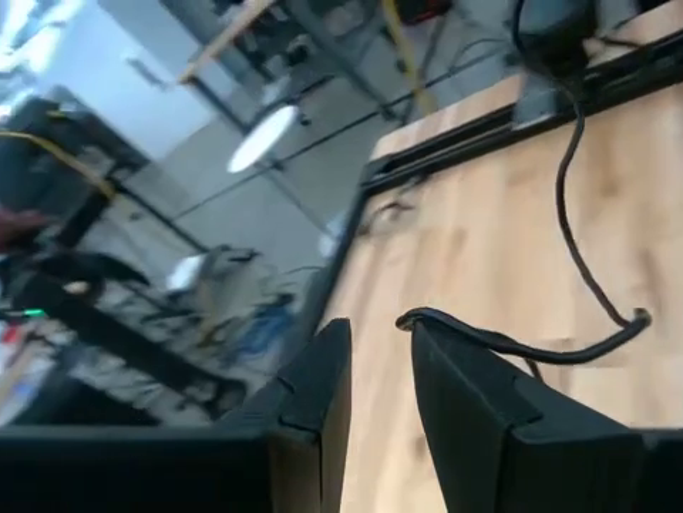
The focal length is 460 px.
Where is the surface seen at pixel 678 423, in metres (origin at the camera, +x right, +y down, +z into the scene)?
(0.241, 0.120, 0.327)

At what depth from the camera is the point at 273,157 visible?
12.645 ft

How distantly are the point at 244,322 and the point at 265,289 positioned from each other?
0.694 ft

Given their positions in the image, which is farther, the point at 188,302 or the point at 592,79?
the point at 188,302

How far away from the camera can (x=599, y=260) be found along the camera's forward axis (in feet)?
1.477

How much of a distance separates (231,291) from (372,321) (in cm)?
230.6

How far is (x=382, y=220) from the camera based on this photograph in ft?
2.480

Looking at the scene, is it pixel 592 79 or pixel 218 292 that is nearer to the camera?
pixel 592 79

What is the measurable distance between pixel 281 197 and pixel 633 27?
273.5cm

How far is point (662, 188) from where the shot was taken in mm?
452

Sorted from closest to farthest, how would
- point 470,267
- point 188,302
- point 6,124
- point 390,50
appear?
point 470,267, point 6,124, point 188,302, point 390,50

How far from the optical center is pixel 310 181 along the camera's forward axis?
3.048m

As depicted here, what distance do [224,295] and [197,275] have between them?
23.3 centimetres

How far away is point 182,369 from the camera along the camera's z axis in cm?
200.8

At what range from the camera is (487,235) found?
57.5cm

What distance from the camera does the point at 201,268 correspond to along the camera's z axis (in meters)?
2.928

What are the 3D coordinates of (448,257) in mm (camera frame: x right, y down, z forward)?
(138, 1, 597)

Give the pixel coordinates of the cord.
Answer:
[554, 356]
